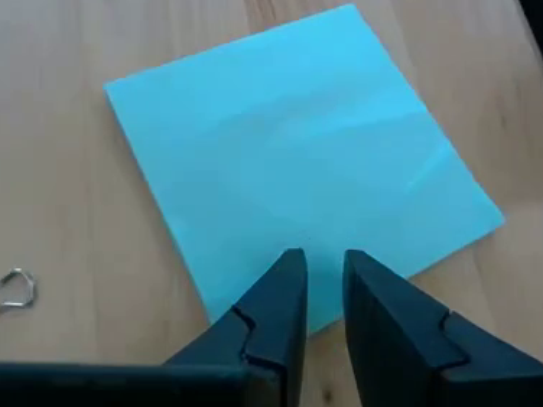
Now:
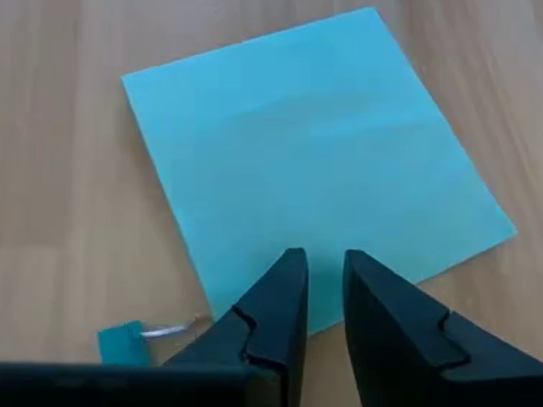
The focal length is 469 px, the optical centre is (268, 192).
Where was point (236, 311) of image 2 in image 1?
on the gripper
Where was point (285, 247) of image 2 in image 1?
moved
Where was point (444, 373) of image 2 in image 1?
on the gripper
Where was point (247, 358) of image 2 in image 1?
on the gripper
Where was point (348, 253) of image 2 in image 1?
on the gripper
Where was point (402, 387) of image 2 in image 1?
on the gripper
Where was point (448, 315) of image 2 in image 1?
on the gripper
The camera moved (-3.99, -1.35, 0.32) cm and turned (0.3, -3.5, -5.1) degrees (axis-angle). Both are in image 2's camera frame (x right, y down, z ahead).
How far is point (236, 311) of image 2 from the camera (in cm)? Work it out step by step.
Match in image 1: it moves with the camera, so can't triangulate
Estimated depth ≈ 7.3 cm
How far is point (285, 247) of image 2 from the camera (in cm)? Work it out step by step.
Match in image 1: it moved, so can't triangulate
Estimated depth ≈ 10.5 cm
